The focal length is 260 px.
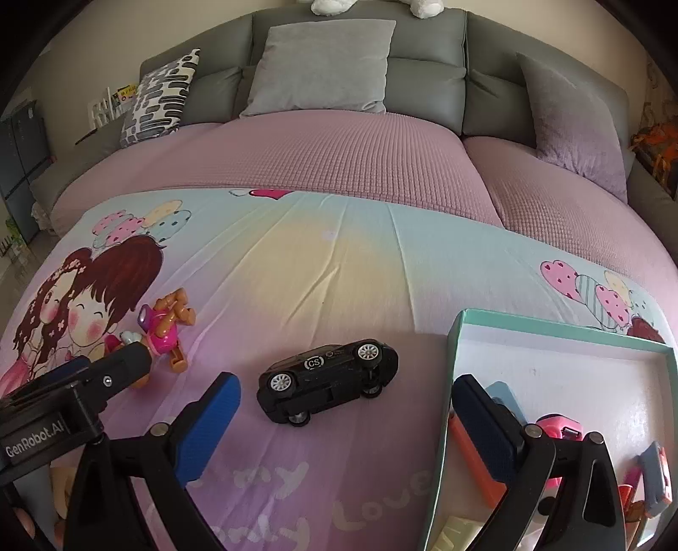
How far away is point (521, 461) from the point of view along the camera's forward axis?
54 mm

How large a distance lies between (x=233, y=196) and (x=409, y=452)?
1.002 feet

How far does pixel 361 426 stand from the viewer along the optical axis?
0.422 ft

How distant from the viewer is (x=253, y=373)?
146mm

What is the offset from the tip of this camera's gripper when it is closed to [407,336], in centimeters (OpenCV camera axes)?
(3.9, -1.3, 3.1)

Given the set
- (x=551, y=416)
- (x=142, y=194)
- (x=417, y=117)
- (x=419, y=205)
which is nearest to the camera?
(x=551, y=416)

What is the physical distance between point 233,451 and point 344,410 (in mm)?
68

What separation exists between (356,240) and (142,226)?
265 mm

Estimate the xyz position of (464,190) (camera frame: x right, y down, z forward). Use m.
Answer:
(0.171, -0.155, 0.318)

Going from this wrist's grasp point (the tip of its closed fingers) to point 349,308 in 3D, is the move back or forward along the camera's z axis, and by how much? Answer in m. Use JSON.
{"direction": "forward", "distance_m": 0.044}

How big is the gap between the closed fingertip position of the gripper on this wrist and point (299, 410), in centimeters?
3.1

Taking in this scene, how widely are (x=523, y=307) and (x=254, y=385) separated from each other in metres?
0.202

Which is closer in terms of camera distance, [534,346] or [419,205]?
[534,346]

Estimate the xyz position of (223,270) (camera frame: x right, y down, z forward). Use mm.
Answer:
(-98, -24, 195)

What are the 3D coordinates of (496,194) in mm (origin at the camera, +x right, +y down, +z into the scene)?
(261, -180, 363)

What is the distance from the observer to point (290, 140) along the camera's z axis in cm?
39.4

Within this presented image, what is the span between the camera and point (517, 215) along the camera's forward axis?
0.309 meters

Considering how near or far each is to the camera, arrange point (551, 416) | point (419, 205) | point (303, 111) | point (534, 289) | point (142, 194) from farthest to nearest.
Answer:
1. point (303, 111)
2. point (142, 194)
3. point (419, 205)
4. point (534, 289)
5. point (551, 416)

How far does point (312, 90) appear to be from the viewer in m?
0.507

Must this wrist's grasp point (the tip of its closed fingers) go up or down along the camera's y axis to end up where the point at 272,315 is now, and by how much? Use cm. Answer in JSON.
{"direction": "up", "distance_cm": 2.6}

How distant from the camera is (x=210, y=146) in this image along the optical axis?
0.427 metres

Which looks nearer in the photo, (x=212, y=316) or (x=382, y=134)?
(x=212, y=316)

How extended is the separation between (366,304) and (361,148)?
309 millimetres

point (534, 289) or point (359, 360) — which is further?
point (534, 289)

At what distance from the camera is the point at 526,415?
0.391 feet

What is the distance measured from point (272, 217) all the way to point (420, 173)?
22.2cm

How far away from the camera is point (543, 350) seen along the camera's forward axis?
141 millimetres
